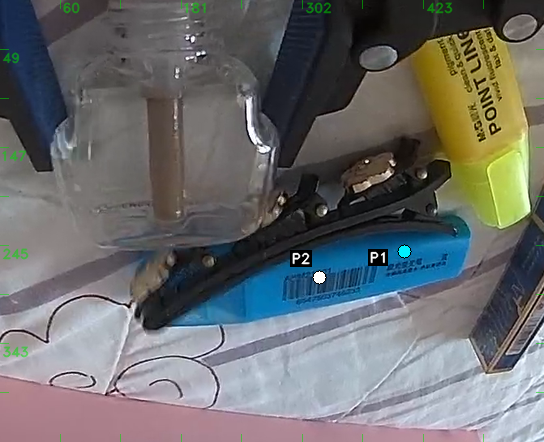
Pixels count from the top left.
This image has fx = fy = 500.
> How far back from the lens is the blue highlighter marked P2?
14.1cm.
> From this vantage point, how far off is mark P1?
14.5cm.
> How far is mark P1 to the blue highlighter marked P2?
2.7cm.
